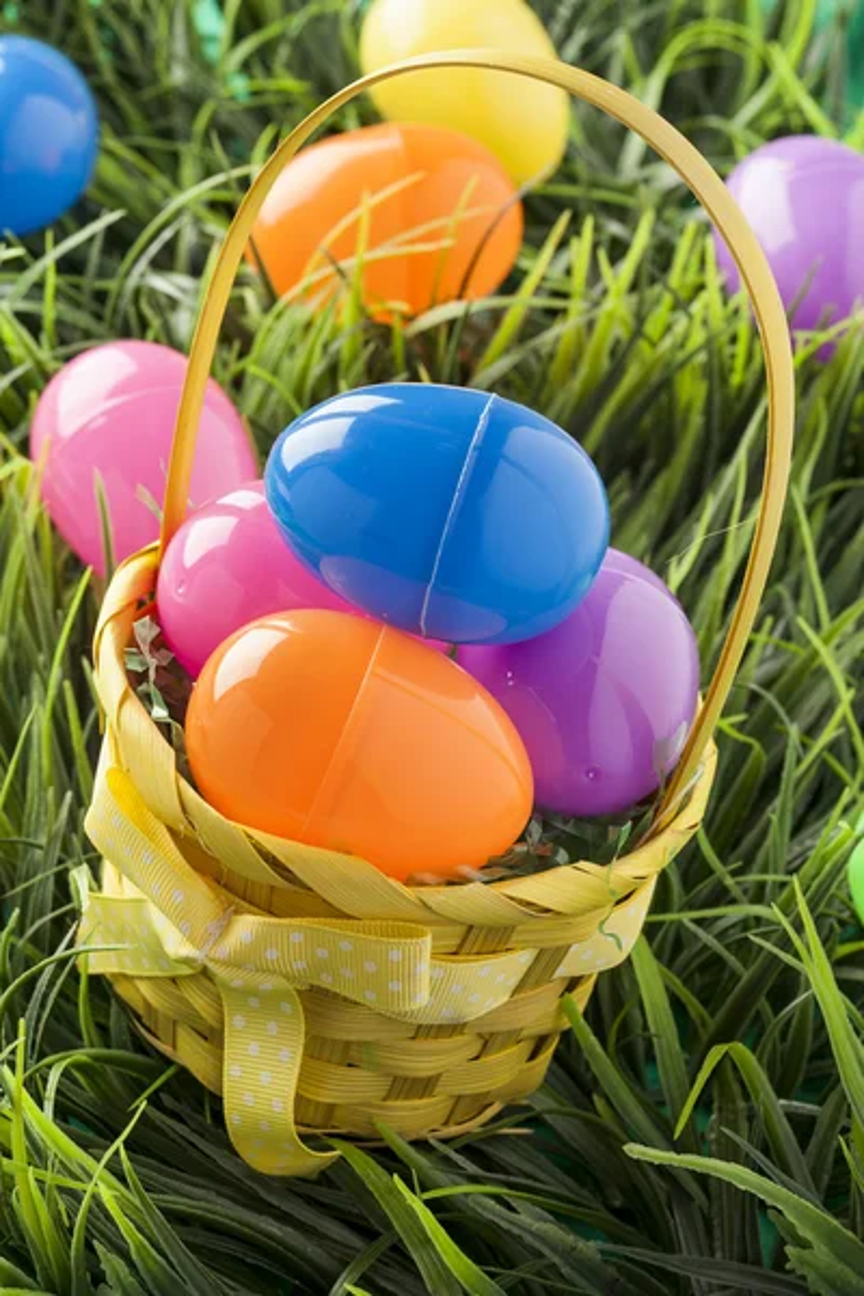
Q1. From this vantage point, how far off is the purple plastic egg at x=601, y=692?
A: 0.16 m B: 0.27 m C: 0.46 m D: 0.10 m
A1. C: 0.46 m

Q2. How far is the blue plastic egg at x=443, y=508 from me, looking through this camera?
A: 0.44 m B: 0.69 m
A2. A: 0.44 m

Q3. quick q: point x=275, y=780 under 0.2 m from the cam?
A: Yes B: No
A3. B: No

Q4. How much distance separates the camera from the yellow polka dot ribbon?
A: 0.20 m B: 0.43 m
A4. B: 0.43 m

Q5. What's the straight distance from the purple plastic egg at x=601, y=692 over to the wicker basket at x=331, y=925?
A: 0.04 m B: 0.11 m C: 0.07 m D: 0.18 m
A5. C: 0.07 m

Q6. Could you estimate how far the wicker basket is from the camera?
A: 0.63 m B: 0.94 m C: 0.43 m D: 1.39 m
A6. C: 0.43 m

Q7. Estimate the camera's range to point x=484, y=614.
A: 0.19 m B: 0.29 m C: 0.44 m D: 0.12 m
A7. C: 0.44 m

